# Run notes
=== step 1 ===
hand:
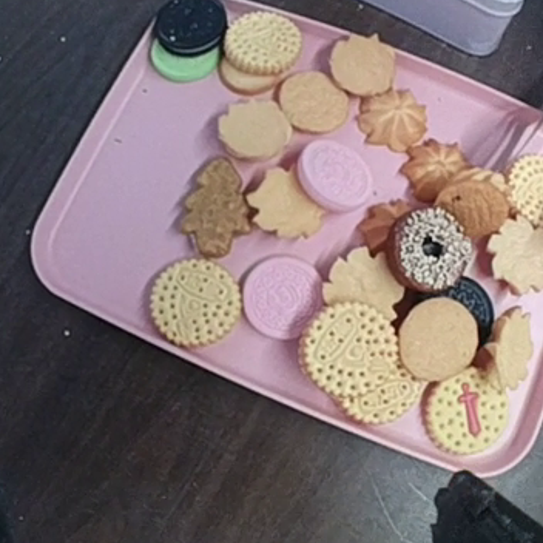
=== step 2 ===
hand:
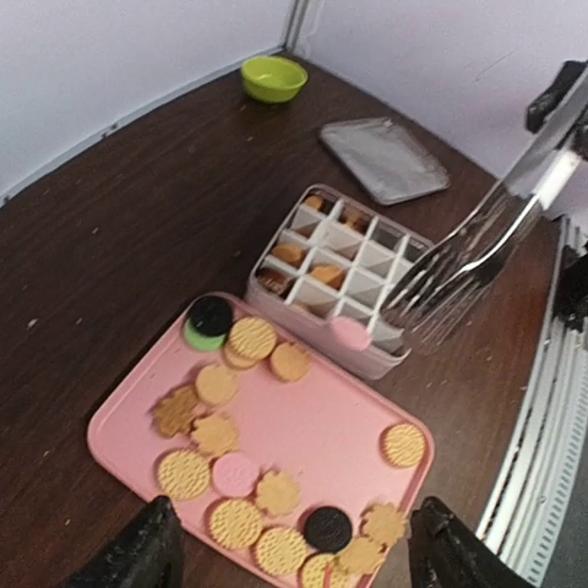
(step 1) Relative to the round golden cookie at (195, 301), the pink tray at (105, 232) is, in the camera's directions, 5 centimetres to the left, 4 centimetres up and 3 centimetres forward.
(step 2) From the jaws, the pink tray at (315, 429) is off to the right as seen in the photo.
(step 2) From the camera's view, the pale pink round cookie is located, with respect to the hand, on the left.
